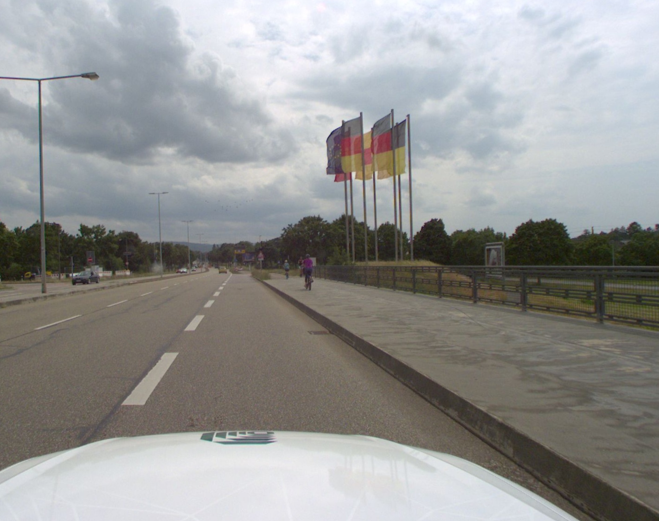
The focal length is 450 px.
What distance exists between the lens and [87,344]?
796 cm

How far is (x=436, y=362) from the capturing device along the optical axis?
21.0 ft

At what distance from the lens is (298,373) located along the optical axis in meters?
6.42

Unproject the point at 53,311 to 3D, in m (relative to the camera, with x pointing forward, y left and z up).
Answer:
(13.48, 9.24, -1.69)

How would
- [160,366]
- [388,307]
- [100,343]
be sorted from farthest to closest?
1. [388,307]
2. [100,343]
3. [160,366]

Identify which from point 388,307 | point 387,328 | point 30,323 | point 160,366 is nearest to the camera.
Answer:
point 160,366

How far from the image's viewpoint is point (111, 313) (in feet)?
43.0

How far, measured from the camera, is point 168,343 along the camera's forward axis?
8419 mm

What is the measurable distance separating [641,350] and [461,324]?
9.84 feet

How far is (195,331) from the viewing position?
1018 centimetres

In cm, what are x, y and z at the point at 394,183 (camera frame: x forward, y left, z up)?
(5792, -727, 928)

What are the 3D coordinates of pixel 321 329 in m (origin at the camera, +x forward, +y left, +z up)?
(10.89, 0.28, -1.61)

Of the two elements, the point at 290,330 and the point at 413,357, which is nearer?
the point at 413,357

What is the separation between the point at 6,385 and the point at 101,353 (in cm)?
215

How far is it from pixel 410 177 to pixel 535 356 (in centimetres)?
5558

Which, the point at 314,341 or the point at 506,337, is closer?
the point at 506,337

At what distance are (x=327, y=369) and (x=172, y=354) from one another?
273 centimetres

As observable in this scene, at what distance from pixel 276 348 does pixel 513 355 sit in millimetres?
3737

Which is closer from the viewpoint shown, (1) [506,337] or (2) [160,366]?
(2) [160,366]

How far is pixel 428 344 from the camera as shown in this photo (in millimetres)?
7641

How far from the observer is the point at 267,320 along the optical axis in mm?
12275

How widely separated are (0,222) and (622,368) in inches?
3353

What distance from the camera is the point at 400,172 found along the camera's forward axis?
60.7 metres
